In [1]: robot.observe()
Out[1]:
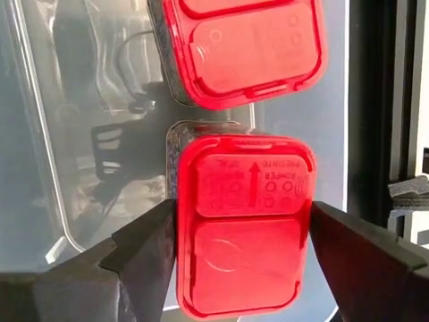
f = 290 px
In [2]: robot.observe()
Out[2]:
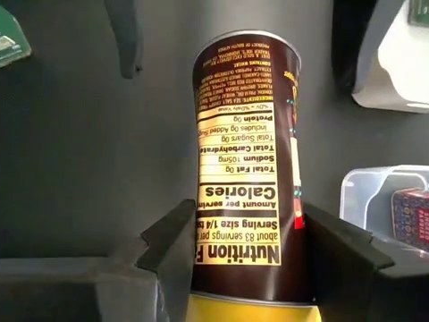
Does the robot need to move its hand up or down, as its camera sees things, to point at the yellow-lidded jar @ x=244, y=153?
In this camera frame, the fingers aim at the yellow-lidded jar @ x=244, y=153 once they move up.

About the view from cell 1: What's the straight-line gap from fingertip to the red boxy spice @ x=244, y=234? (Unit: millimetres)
The gap between the jaw tips and the red boxy spice @ x=244, y=234 is about 17 mm.

